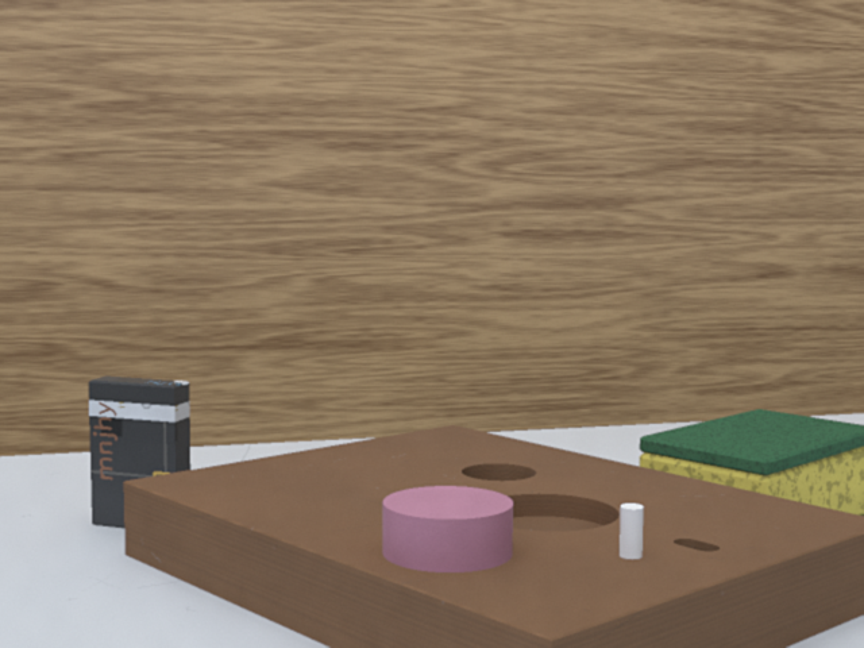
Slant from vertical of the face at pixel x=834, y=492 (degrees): 0
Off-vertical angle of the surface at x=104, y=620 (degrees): 90
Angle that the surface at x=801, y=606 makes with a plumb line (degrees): 0
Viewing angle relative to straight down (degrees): 83
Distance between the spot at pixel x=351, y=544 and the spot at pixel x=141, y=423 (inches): 5
